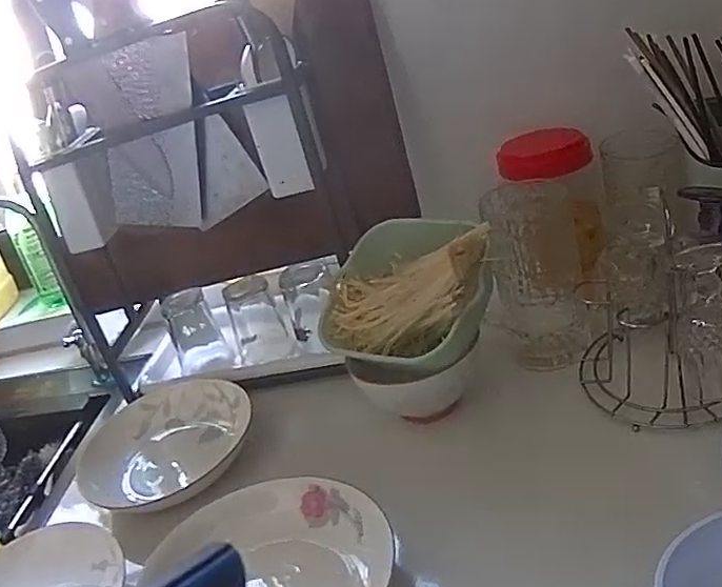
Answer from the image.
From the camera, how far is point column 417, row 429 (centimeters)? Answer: About 66 centimeters.
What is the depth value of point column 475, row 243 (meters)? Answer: Estimated at 0.60 meters.
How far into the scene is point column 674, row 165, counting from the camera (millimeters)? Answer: 655 millimeters.
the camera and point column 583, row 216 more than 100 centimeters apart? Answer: no
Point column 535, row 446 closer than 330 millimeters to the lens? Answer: no
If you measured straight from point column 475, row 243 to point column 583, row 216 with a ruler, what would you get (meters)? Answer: About 0.12 meters, straight-line.
